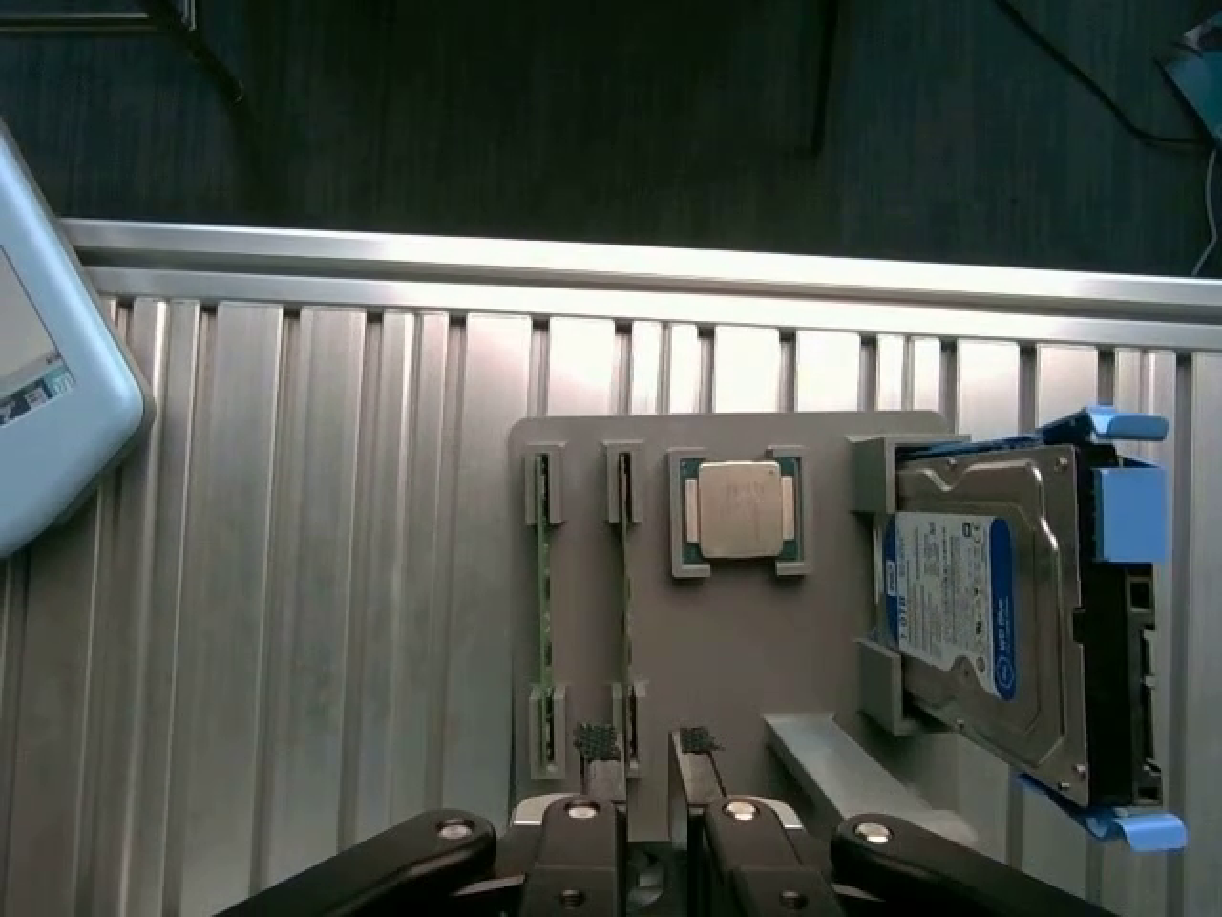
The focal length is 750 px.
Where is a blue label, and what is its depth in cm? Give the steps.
Pixel: (999, 533)
Endpoints: (999, 520), (1006, 698)
Span in the image = sqrt((1006 - 999)^2 + (698 - 520)^2) = 178 px
Actual span: about 5.7 cm
Depth = focal length * actual span / span in the image = 750 * 5.7 / 178 = 24.0 cm
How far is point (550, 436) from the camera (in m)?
0.352
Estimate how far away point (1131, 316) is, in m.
0.374
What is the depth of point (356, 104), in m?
1.205
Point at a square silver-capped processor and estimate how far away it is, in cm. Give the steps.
Pixel: (739, 501)
Endpoints: (740, 463), (740, 556)
Span in the image = 556 - 463 = 93 px
Actual span: about 4.2 cm
Depth = focal length * actual span / span in the image = 750 * 4.2 / 93 = 33.9 cm
